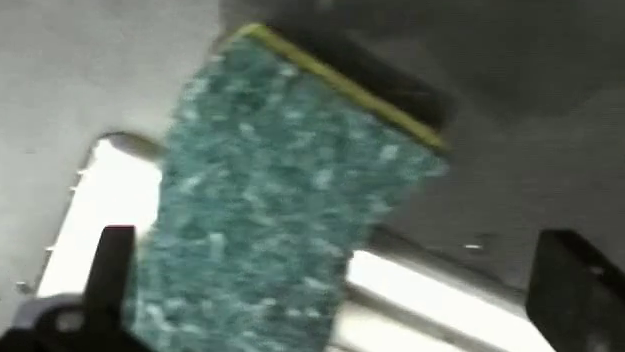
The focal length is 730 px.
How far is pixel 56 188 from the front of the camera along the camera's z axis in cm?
25.1

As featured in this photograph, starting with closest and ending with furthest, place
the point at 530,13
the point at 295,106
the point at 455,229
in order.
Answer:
the point at 295,106 → the point at 530,13 → the point at 455,229

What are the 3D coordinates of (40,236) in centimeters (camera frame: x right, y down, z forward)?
(-9.9, 2.2, 25.8)

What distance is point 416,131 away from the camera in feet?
0.701

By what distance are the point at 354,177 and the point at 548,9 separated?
0.077m

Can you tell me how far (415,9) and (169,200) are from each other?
94mm

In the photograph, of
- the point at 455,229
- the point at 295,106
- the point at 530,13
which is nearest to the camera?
the point at 295,106

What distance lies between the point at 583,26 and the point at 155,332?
156 mm

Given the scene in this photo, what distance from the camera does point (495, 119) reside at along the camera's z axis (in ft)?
0.783

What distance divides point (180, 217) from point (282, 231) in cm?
3.0

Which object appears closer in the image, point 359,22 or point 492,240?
point 359,22

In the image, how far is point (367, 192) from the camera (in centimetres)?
20.8

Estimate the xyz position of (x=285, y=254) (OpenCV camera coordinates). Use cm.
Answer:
(-0.8, 2.3, 21.5)

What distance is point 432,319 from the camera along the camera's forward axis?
26.0 centimetres

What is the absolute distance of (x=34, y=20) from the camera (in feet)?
0.763

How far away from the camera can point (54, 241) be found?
25.8 centimetres

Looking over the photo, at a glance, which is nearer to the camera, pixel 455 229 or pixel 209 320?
pixel 209 320

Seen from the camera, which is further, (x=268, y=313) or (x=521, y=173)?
(x=521, y=173)

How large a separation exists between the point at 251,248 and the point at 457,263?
78 millimetres

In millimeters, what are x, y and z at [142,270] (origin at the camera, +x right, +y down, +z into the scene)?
(-51, 29, 217)

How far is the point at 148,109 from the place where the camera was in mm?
242

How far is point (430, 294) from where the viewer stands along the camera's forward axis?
25.7 cm
